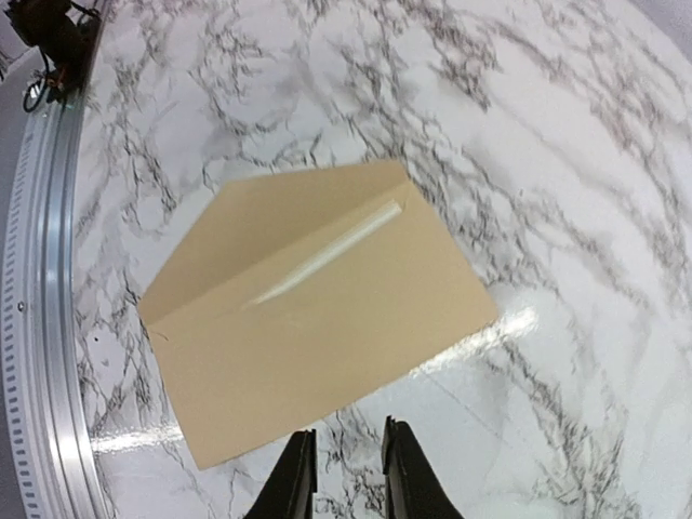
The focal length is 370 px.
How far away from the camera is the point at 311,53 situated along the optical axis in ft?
1.039

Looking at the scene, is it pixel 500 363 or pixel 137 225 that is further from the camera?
pixel 137 225

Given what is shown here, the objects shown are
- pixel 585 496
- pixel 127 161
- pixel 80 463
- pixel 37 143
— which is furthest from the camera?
pixel 37 143

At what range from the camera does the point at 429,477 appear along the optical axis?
68mm

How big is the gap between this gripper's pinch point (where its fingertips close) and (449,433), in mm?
133

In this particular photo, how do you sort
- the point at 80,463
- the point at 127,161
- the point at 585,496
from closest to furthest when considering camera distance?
the point at 585,496 < the point at 80,463 < the point at 127,161

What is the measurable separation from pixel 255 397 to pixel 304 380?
0.034 metres

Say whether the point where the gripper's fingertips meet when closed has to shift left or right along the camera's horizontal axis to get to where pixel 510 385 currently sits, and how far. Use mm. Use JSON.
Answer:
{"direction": "right", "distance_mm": 104}

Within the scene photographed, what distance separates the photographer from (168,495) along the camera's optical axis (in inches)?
8.10

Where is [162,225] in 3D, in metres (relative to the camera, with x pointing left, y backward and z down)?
(0.140, -0.277, -0.026)

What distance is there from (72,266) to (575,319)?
40.3 centimetres

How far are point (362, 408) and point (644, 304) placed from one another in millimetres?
208

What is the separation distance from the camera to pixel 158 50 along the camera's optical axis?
1.215 feet

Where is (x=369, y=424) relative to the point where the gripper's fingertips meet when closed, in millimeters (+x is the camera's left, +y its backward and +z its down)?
(-18, -113, 47)

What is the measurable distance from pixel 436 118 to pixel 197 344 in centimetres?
24.3

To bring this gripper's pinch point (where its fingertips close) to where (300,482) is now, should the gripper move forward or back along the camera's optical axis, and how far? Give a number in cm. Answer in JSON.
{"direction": "back", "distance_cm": 2.3}

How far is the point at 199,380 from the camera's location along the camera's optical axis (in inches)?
9.07

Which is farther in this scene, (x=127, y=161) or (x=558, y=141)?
(x=127, y=161)

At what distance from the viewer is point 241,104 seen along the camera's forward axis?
307 mm

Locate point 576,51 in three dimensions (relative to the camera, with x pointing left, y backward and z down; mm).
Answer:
(-237, -278, -204)

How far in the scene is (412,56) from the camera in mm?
297

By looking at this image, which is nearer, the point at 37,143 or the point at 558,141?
the point at 558,141

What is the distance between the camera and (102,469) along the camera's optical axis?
217 millimetres

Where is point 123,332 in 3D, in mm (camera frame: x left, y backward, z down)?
(164, -252, 58)

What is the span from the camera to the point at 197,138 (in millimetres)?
302

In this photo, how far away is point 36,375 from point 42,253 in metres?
0.123

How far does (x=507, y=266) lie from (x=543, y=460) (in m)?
0.126
